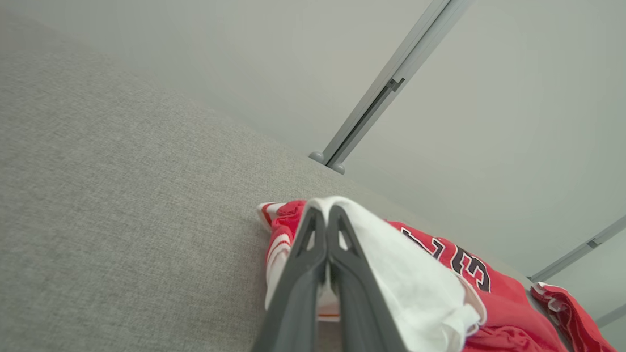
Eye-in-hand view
Prompt: Which of the spot at pixel (160, 24) and the spot at pixel (74, 263) is at the front, depth-wise?
Response: spot at pixel (74, 263)

Prompt: Does the spot at pixel (472, 16) lie beyond 30 centimeters of the camera?
Response: Yes.

Prompt: What's the distance from my viewpoint to the spot at pixel (245, 340) in cm?
Response: 15

Prompt: Estimate the true distance between the spot at pixel (532, 162) and the spot at pixel (179, 319). In cm, please.
Response: 95

Prompt: Where along the depth axis is the spot at pixel (179, 319), counting from the camera in cm?
Response: 14

Prompt: Is it the case that the spot at pixel (231, 139) is closer to the camera than the spot at pixel (532, 162)?
Response: Yes.

